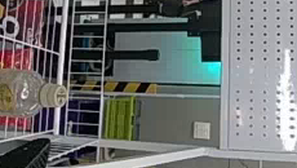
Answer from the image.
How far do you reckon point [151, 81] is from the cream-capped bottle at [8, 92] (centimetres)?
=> It comes to 195.3 cm.
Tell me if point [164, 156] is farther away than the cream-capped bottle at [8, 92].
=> Yes.
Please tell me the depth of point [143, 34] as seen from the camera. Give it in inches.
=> That's 93.7 in.
